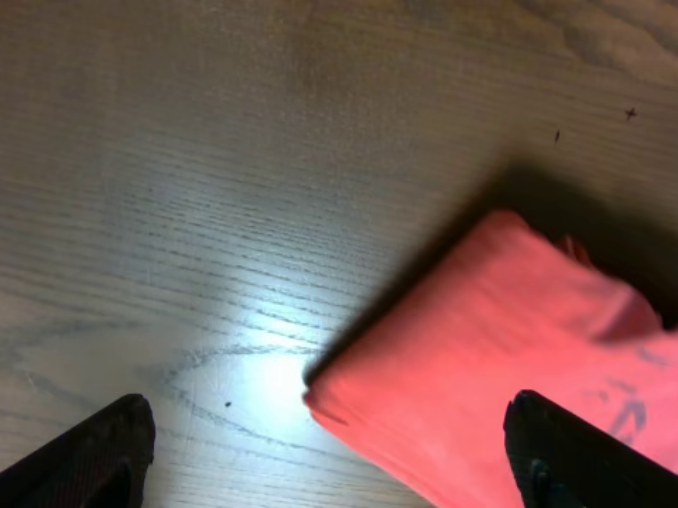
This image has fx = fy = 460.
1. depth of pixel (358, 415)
0.257 meters
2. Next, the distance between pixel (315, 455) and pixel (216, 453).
0.063 meters
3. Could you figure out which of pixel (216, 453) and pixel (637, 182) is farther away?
pixel (216, 453)
